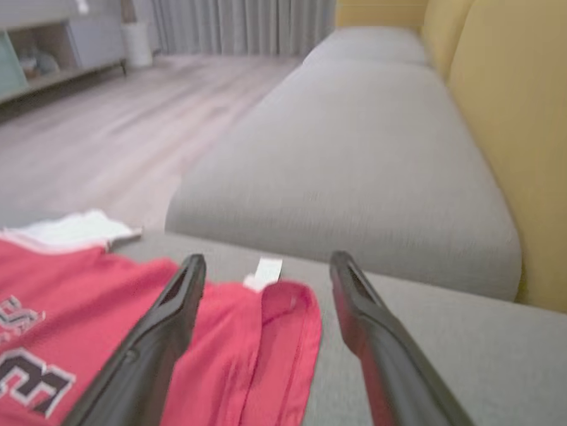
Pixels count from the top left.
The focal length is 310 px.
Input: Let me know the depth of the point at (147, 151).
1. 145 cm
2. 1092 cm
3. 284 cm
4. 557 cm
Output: 1
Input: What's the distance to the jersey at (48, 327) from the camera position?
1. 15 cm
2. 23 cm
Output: 2
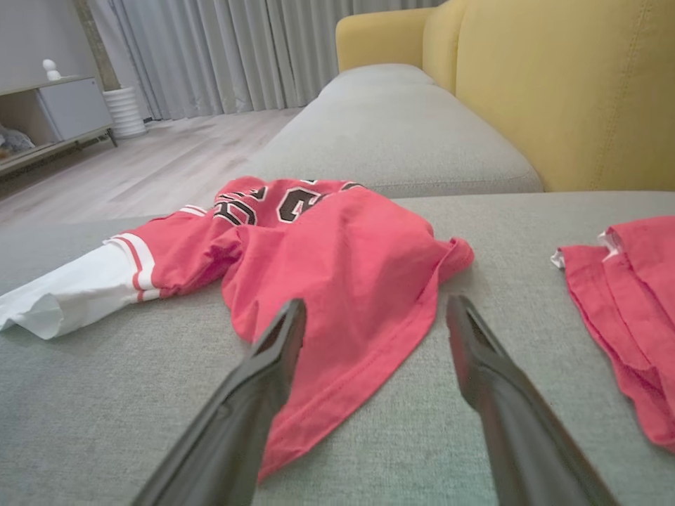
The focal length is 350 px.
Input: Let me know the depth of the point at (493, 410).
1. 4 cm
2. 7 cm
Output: 2
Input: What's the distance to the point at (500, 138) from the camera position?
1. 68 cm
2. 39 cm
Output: 1
